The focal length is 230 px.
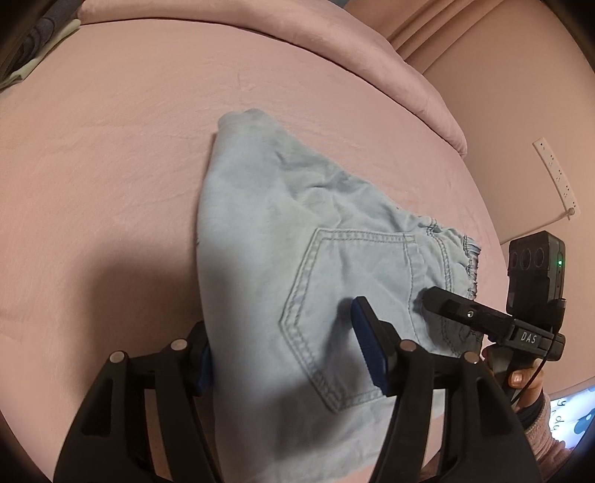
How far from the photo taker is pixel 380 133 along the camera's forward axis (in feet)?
0.988

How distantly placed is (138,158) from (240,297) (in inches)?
4.29

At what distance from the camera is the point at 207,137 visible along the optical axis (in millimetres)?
145

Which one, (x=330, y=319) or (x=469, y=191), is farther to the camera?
(x=469, y=191)

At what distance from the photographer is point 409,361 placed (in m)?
0.065

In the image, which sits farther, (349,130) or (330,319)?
(349,130)

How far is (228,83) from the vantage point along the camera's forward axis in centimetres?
18.3

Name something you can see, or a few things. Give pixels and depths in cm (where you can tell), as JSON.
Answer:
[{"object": "wall power strip", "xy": [556, 175]}, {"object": "pink bed sheet", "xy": [112, 149], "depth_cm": 10.3}]

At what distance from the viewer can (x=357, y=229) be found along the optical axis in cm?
14.3

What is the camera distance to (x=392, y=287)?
0.476 feet

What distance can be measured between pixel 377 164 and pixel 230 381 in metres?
0.259

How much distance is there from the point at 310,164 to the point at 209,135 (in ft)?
0.257

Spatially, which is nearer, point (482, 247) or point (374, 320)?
point (374, 320)

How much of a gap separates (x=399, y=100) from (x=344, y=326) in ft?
1.874

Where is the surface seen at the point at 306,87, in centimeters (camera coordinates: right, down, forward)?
(1.1, -20.4, 25.3)

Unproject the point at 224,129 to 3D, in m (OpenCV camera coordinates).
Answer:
(-0.048, -0.073, 0.132)

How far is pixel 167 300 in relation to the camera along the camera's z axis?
0.312ft

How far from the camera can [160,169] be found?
11.8 centimetres
